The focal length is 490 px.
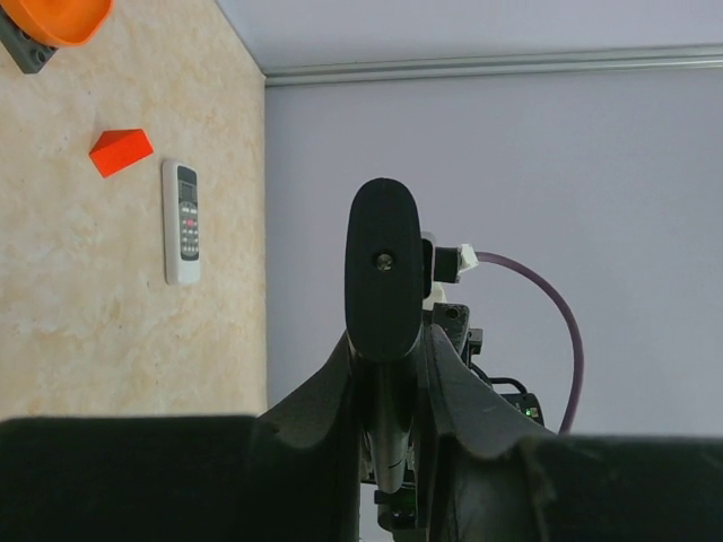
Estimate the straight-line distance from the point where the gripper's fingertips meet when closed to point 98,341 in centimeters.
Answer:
36.0

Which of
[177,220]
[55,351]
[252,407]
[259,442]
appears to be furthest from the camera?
[252,407]

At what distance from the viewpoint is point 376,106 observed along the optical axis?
93.8cm

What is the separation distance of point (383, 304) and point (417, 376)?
0.020 m

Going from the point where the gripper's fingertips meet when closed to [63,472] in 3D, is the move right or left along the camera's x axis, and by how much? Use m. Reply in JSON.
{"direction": "left", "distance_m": 0.031}

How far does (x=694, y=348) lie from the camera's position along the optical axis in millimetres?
827

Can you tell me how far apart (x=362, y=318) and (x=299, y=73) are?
37.02 inches

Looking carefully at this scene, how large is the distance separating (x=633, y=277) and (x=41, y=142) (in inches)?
34.57

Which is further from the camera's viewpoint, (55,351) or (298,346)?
(298,346)

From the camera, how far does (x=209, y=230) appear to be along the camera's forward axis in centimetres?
65.2

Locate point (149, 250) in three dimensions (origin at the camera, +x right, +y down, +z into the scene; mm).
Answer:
(-212, -21, 506)

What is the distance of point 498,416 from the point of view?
8.5 cm

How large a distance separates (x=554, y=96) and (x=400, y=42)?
0.307 m

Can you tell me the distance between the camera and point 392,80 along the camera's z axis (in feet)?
3.076

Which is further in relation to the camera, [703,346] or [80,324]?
[703,346]

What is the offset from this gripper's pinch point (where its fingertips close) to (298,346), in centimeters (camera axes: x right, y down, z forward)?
(-12.5, 12.0, 76.7)

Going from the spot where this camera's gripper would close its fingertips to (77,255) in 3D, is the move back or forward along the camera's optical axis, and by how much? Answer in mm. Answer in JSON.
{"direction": "forward", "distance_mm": 253}

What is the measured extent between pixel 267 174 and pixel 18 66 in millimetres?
606

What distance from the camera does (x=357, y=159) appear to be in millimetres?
934

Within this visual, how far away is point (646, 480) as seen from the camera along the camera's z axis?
0.105 feet

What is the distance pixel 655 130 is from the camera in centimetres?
86.7

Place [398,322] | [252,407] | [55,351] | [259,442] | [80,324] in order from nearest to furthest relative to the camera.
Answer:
1. [259,442]
2. [398,322]
3. [55,351]
4. [80,324]
5. [252,407]

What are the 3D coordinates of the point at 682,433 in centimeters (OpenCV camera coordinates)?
(57.0, 28.8, 81.8)

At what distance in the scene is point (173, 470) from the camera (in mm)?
34

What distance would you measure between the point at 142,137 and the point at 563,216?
2.338ft

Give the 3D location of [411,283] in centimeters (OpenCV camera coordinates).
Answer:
(1.0, 0.2, 9.4)

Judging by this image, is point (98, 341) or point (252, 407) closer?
point (98, 341)
